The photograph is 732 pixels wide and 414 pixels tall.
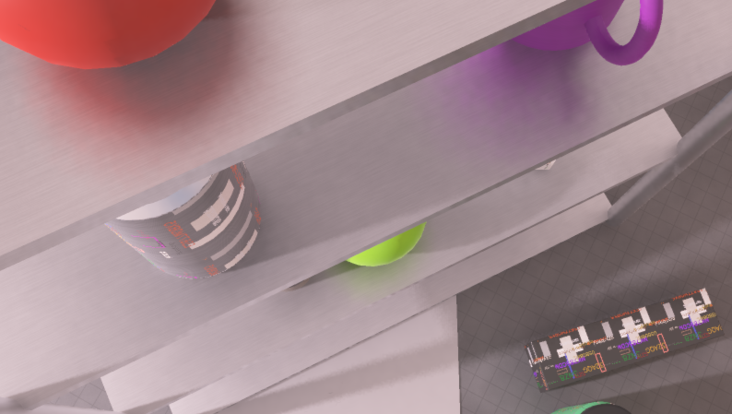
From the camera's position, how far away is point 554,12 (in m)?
0.251

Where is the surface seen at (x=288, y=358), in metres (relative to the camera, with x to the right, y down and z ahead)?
(-0.075, 0.145, 0.793)

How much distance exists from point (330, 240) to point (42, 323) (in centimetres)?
15.0

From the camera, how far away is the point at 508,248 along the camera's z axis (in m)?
0.822

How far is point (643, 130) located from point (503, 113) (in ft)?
0.821

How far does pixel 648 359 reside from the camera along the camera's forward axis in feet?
2.510

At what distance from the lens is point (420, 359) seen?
2.628 ft

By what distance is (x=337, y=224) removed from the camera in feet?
1.403

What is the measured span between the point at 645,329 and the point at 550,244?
0.121 meters

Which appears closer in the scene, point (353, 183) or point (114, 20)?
point (114, 20)

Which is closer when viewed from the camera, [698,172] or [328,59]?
[328,59]

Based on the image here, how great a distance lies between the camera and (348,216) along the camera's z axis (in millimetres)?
429

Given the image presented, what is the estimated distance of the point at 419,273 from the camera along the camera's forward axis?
0.618 meters

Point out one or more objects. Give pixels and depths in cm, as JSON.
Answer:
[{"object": "box", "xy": [622, 339], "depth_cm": 76.9}]

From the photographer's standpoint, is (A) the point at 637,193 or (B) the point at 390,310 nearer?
(A) the point at 637,193

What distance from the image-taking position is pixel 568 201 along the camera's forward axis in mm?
633

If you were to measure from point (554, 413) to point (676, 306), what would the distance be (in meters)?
0.153

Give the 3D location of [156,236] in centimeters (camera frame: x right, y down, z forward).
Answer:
(-8.4, 1.2, 33.1)
